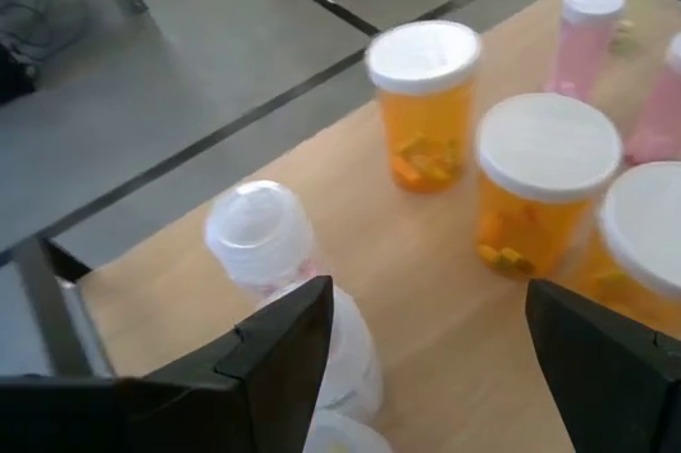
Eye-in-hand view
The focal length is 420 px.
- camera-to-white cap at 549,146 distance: 132 millimetres.
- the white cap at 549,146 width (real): 45 millimetres.
